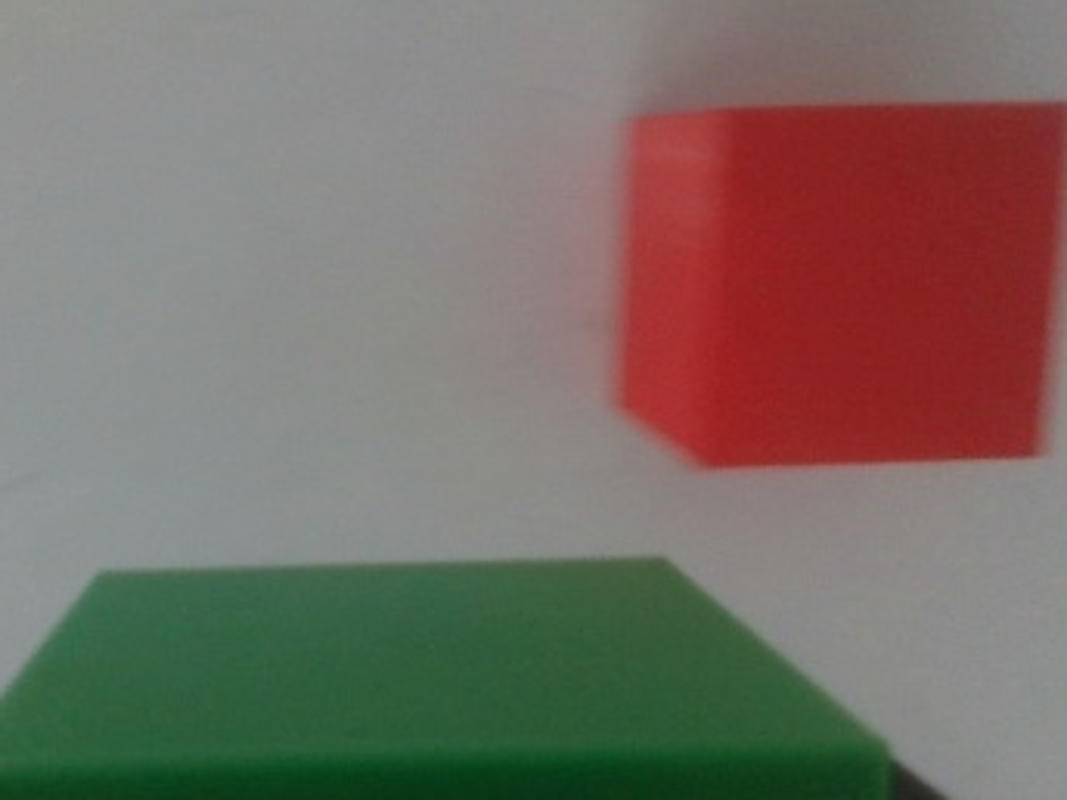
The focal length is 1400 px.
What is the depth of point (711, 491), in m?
0.237
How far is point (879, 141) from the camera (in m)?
0.178
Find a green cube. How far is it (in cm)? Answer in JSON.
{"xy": [417, 779], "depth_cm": 9.3}
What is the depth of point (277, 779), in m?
0.092
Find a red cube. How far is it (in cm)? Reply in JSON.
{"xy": [851, 283], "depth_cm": 18.2}
